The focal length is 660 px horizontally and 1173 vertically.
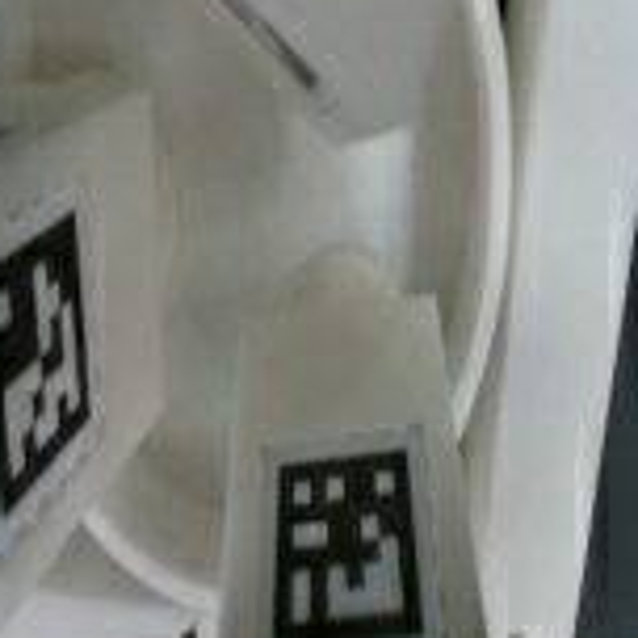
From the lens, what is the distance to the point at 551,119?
0.116 metres

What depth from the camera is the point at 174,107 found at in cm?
13.9

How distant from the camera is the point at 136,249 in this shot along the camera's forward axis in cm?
11.9

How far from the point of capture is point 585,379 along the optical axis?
125 millimetres

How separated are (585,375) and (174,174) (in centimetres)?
8.6

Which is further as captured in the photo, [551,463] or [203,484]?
[203,484]

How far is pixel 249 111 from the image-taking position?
139 millimetres

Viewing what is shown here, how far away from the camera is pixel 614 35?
11.3 centimetres

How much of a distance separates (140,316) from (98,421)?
16 mm

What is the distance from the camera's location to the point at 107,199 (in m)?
0.110

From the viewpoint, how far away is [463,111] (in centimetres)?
13.0

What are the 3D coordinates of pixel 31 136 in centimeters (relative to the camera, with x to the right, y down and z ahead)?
(-4.1, -1.5, 9.5)

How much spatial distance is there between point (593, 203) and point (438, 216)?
30mm

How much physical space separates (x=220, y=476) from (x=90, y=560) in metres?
0.030

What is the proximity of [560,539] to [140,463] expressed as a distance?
3.52 inches

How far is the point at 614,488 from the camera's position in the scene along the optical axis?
0.528 feet

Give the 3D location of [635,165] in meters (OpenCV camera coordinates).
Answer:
(0.055, -0.015, 0.117)

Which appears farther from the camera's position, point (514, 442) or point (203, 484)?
point (203, 484)

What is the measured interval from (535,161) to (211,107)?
6.5 centimetres

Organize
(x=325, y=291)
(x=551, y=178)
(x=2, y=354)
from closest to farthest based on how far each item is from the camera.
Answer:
(x=2, y=354), (x=551, y=178), (x=325, y=291)

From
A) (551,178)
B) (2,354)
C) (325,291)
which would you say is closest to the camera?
(2,354)

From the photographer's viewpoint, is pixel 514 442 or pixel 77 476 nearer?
pixel 77 476

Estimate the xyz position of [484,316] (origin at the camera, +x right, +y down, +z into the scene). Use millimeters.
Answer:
(31, 0, 124)
